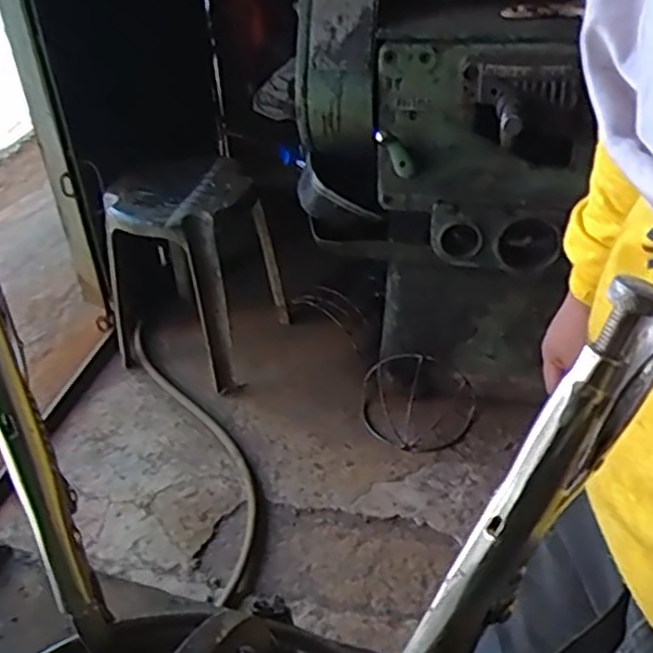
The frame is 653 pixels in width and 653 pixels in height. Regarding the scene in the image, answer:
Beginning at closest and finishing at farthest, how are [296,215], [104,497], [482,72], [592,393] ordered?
[592,393], [482,72], [104,497], [296,215]

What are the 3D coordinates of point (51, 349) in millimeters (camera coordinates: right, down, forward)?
(-671, 56, 1739)

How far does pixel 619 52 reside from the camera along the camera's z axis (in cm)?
26.2

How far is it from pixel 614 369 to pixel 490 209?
42.38 inches

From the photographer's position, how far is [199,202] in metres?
1.450

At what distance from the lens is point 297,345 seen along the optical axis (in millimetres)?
1757

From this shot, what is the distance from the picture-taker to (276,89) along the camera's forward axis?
178.5cm

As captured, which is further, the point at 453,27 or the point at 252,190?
the point at 252,190

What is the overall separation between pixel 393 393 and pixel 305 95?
700mm

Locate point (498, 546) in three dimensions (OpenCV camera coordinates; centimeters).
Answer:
(5.2, 6.7, 22.2)

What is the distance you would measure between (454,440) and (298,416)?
1.094 ft

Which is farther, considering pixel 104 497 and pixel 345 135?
pixel 104 497

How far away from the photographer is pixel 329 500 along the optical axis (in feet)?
4.565

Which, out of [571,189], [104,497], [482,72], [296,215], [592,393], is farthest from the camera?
[296,215]

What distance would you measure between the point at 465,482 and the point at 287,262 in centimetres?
64.6

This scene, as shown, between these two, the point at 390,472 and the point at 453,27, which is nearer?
the point at 453,27

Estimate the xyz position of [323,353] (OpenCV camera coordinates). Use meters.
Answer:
(-0.008, 0.067, 1.772)

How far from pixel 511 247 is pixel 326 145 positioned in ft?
1.231

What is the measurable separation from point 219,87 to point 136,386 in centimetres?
97.5

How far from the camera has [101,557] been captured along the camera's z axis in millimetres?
1281

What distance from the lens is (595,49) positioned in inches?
10.55

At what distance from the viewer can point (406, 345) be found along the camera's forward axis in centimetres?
157.3

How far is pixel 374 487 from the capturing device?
4.655 ft
